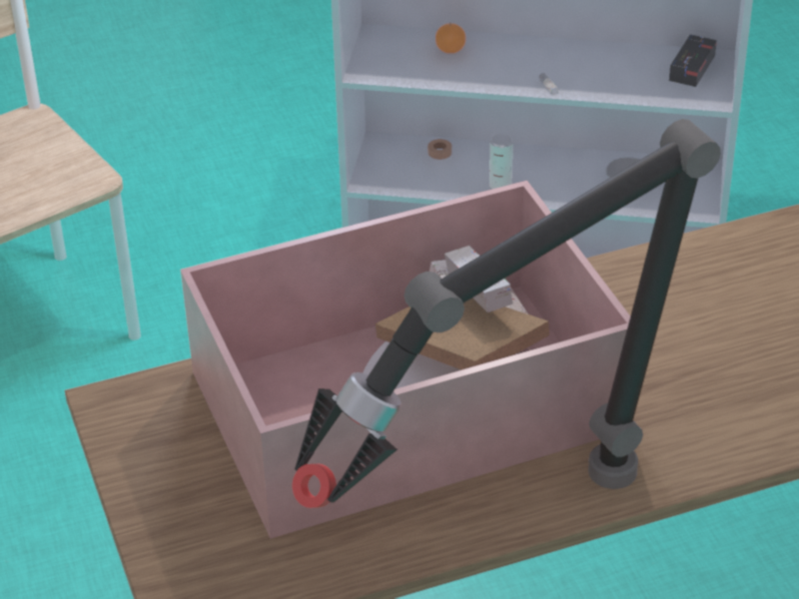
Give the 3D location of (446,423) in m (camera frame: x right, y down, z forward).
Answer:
(0.071, 0.186, 2.800)

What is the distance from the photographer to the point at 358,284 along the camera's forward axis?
3095mm

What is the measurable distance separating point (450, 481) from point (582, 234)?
188.4 centimetres

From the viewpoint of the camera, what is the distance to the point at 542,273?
3121 mm

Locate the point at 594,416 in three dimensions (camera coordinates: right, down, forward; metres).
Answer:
(0.296, 0.178, 2.834)

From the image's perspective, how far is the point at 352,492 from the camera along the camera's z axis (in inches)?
110.75

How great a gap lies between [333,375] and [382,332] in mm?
125

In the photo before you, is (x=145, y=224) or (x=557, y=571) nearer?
(x=557, y=571)

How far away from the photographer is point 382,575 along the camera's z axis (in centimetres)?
274.7

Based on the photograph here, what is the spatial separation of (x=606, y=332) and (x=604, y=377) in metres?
0.089

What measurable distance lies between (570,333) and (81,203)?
1492 mm

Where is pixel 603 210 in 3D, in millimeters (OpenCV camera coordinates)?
(274, -120, 2511)

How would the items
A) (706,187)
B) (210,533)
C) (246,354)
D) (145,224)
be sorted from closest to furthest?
(210,533) < (246,354) < (706,187) < (145,224)

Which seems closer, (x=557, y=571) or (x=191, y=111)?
(x=557, y=571)

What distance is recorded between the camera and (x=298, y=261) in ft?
9.895

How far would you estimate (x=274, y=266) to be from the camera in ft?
9.853

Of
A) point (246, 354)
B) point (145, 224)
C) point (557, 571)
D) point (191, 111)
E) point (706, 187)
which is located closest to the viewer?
point (246, 354)

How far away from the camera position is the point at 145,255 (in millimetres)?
4738

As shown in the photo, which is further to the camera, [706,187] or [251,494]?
[706,187]

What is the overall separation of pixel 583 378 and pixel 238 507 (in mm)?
563

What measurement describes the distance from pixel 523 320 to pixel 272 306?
0.414 metres

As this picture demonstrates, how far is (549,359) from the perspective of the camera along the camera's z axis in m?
2.799

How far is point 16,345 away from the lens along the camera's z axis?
176.44 inches
